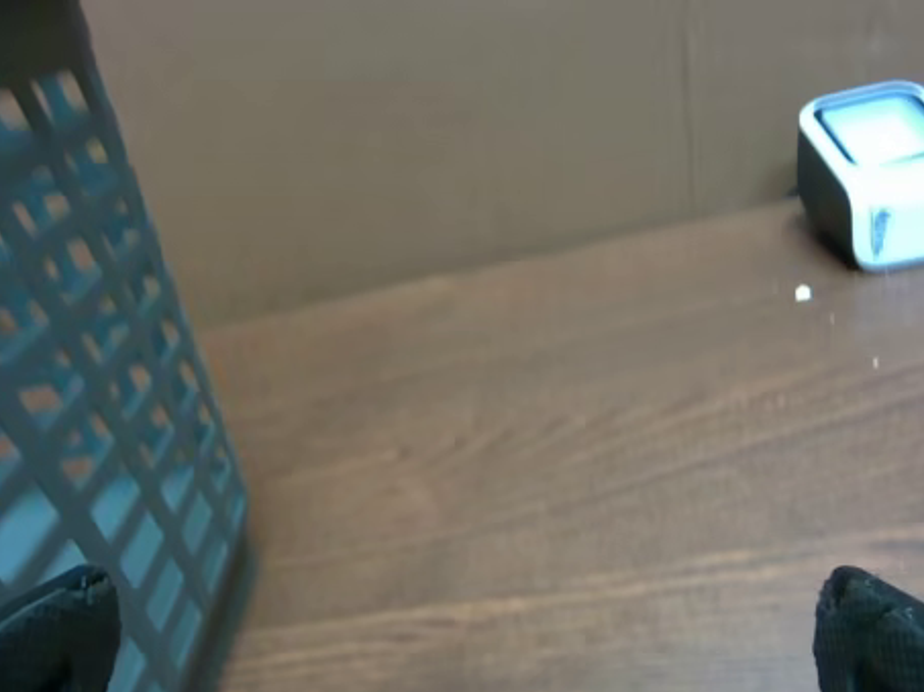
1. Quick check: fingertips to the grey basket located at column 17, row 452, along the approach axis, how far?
0.078 m
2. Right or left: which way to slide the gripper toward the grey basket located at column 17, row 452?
left
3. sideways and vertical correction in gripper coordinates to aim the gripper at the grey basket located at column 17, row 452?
left by 0.118 m, down by 0.025 m
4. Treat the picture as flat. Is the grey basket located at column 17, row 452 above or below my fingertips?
above
